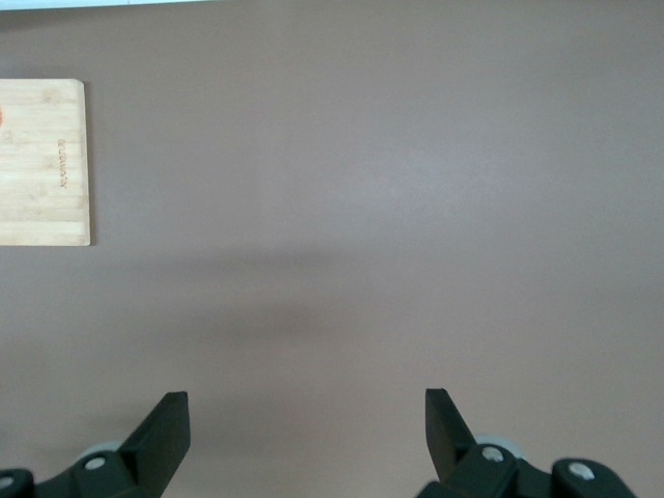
Distance of the surface at (184, 420) relative to the surface at (592, 237) in cm? Round it. -> about 60 centimetres
what depth is the cutting board @ (42, 160) at
Measure in cm. Round it. -> about 58 centimetres
How far is it from the cutting board @ (42, 160) over to the surface at (146, 360) in cm? Round it. -> about 33 centimetres
How far into the scene is the surface at (225, 282), counting from the camera in cm? Round it. -> about 60 centimetres
Could you figure out which of the surface at (592, 237) and the surface at (184, 420) is farther away? -> the surface at (592, 237)
what's the real distance the surface at (164, 168) to the surface at (177, 259)
Measure in cm. Round it. -> about 14 centimetres
How far into the scene is the surface at (164, 168), counting from the camera in cm? Round it. -> about 59 centimetres
